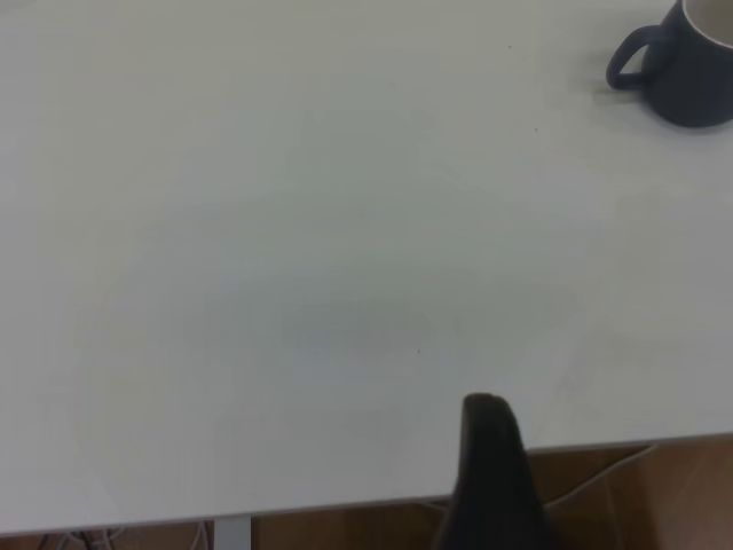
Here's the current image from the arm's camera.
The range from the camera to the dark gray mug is 52 centimetres.
